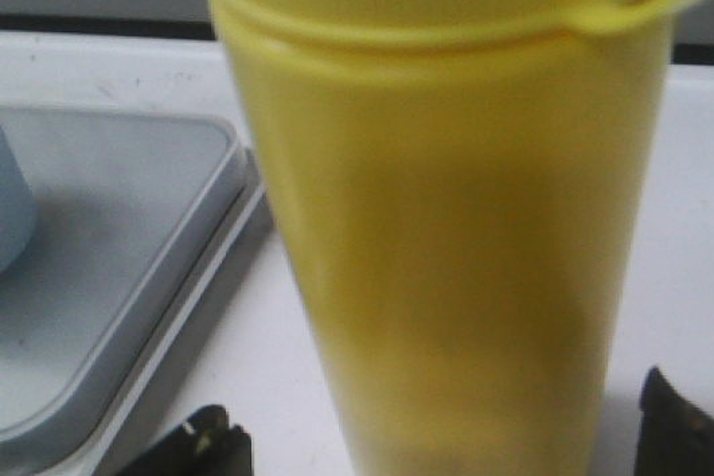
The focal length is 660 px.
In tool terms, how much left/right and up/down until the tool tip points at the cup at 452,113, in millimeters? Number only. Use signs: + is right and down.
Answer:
0, -60
